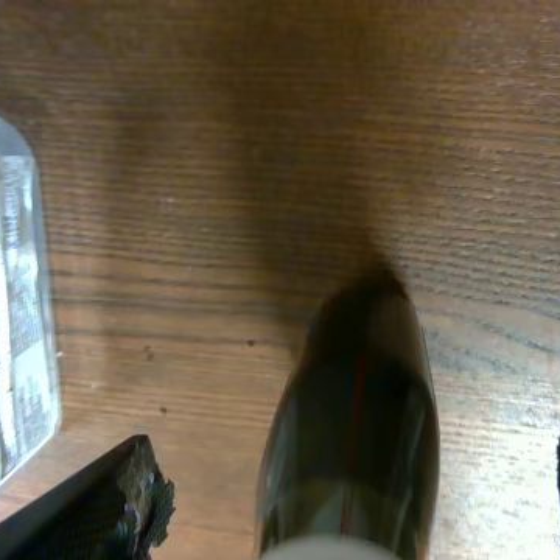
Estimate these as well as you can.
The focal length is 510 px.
[request] How far is the dark labelled bottle at pixel (349, 467) from where the fingertips are? Give it in millimetres. Format: JSON
[reply] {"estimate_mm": 18}
